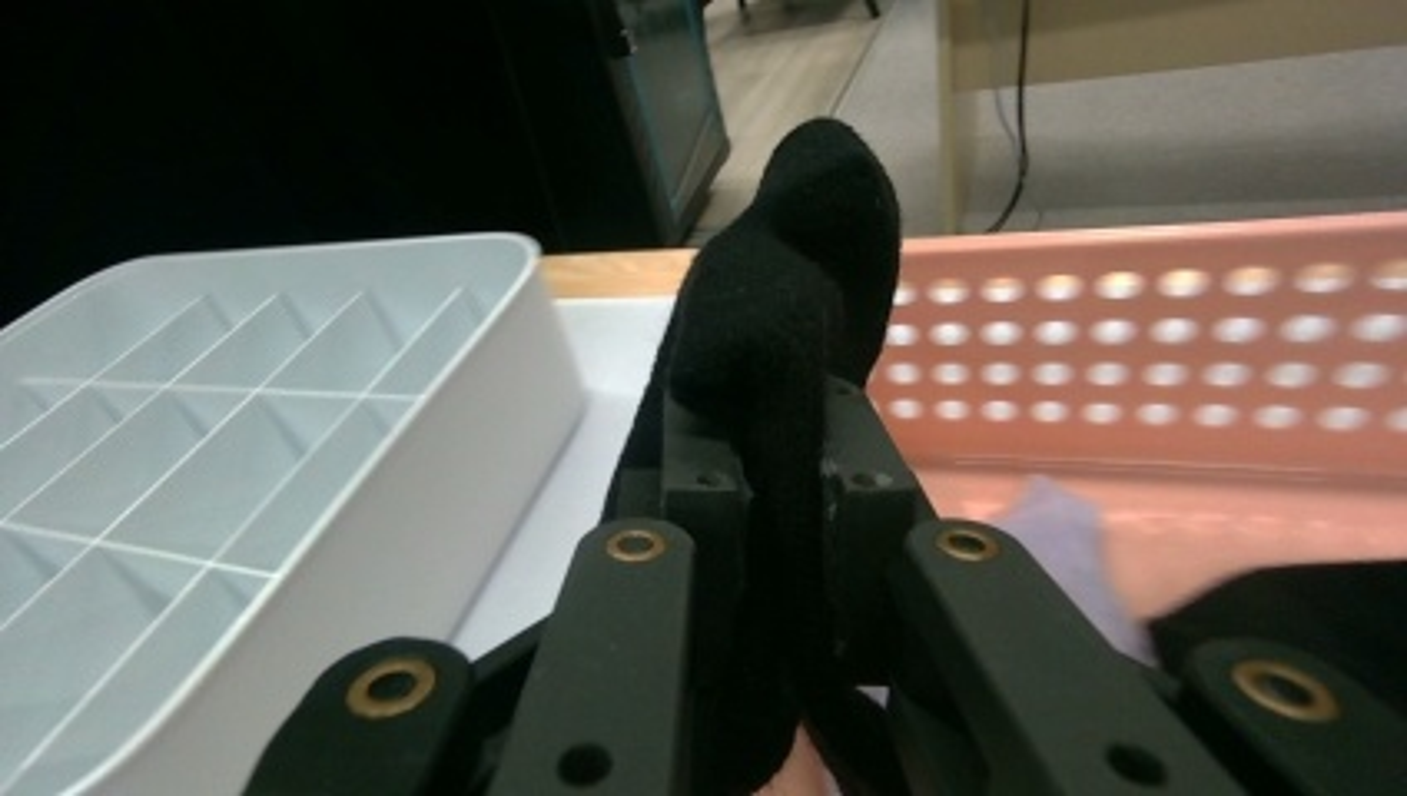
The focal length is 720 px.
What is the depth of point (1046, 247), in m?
0.198
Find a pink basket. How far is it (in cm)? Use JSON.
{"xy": [1159, 363], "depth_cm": 20.8}
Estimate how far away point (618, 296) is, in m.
0.401
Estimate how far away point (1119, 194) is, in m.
1.490
